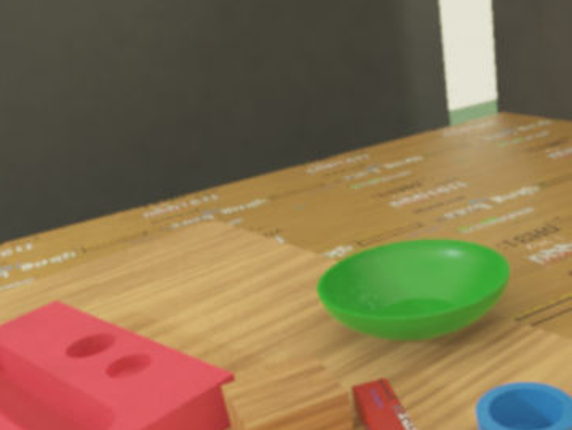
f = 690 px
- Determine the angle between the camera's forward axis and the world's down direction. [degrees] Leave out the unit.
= 73
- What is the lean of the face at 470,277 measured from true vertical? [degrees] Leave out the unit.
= 50
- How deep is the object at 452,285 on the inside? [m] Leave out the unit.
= 0.026
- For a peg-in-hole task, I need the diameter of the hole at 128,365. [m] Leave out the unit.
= 0.022
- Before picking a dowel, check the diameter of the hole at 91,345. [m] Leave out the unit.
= 0.026
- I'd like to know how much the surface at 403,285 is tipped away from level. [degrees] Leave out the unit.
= 32
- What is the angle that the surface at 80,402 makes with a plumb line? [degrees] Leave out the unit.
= 1
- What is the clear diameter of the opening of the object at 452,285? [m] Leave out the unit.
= 0.099
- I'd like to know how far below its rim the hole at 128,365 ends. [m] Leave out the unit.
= 0.007
